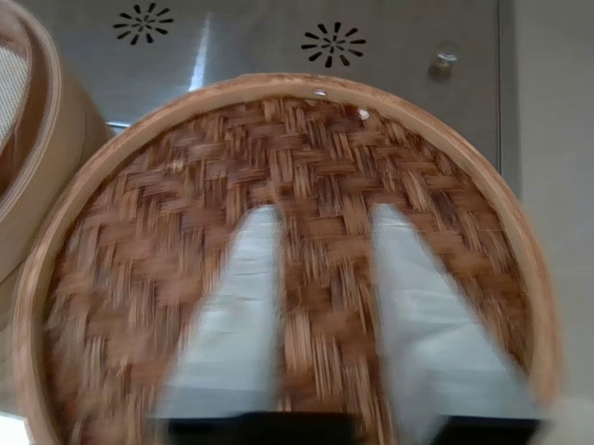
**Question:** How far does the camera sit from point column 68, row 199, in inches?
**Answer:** 8.8 in.

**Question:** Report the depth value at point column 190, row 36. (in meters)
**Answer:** 0.520 m.

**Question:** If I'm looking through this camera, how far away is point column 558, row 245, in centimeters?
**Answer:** 39.1 cm.

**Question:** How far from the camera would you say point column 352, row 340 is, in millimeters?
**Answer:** 191 mm.

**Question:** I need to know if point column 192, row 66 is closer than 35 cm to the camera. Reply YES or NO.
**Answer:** NO.

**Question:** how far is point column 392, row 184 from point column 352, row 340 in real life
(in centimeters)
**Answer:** 9.1 cm.

